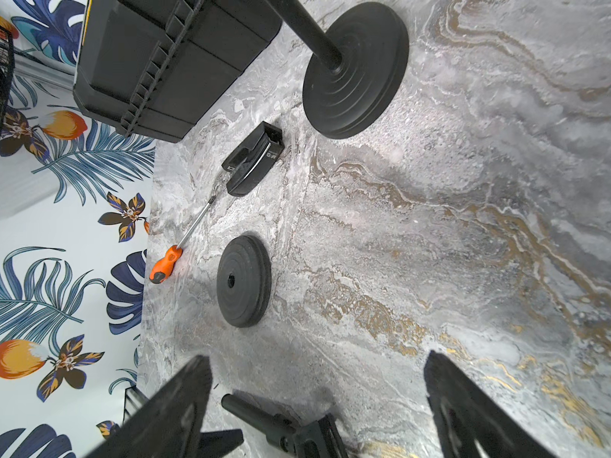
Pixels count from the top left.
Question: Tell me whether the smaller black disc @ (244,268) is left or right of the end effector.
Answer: left

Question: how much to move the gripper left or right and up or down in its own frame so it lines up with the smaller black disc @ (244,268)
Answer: left: 9.7cm; down: 9.9cm

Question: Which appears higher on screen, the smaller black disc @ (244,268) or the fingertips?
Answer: the smaller black disc @ (244,268)

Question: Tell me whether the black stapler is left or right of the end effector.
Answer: left

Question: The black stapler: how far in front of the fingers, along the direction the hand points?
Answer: 25.3cm

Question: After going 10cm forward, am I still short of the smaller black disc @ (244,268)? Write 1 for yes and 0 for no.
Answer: 1

